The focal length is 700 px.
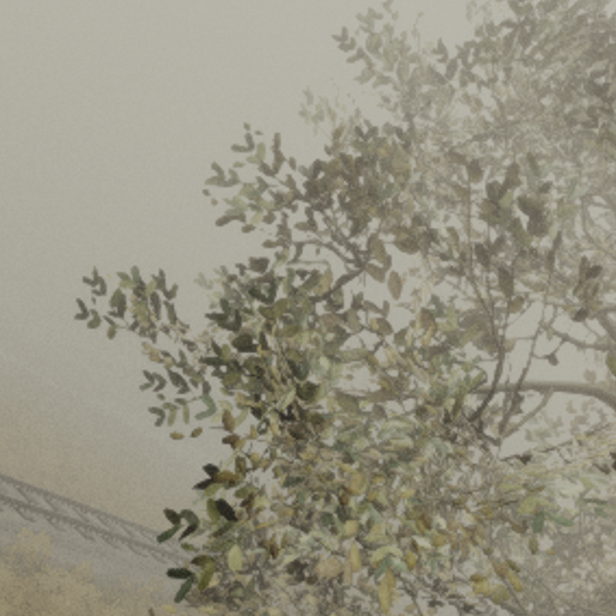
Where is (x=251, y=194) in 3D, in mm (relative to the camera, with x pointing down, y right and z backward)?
(-1181, -538, -7038)

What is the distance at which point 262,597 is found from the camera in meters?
11.3

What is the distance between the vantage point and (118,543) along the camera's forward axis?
22.3 m

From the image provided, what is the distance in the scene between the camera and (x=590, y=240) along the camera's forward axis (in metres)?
8.89

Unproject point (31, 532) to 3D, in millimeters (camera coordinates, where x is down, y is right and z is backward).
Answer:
(4410, -5650, -17033)

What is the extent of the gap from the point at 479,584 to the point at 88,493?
23.7m

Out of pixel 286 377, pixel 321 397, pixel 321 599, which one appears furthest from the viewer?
pixel 321 599

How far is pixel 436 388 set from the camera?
663cm

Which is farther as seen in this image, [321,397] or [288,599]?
[288,599]

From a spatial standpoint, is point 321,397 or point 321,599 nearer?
point 321,397

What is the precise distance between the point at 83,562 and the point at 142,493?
15.5 metres

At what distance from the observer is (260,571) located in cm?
1110

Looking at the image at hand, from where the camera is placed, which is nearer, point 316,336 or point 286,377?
point 286,377

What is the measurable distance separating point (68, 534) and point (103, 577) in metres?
1.44

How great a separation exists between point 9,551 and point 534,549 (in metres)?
14.5

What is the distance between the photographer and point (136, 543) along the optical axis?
74.7 feet

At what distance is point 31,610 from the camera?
50.6 feet

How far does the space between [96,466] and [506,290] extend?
1167 inches

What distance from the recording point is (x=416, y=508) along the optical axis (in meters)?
5.08

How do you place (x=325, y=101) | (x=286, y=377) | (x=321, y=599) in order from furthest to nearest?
(x=321, y=599), (x=325, y=101), (x=286, y=377)
